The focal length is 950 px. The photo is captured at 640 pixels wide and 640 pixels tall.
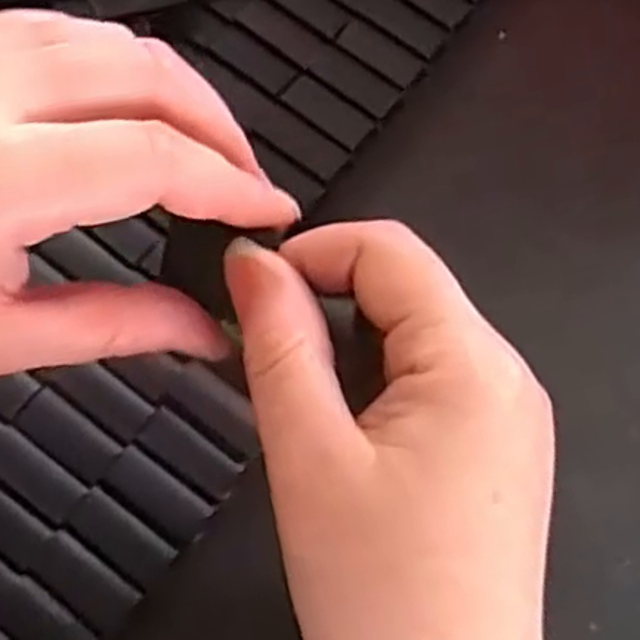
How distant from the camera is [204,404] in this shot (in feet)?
0.937

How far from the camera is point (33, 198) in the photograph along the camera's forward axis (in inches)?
7.55

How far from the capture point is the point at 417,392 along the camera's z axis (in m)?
0.199

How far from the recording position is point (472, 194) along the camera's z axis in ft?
1.053

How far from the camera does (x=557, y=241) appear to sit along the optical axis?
319 millimetres

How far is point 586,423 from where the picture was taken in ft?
0.982

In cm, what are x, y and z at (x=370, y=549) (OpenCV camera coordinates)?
(1.0, 4.5, 19.0)

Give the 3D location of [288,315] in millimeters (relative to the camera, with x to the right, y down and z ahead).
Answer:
(-7, -1, 215)

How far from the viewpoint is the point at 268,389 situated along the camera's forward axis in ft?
0.681

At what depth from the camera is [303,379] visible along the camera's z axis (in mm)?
206

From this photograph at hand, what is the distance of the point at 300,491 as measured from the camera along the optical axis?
19.9 centimetres

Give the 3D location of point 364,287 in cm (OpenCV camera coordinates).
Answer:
(1.0, -0.7, 21.3)
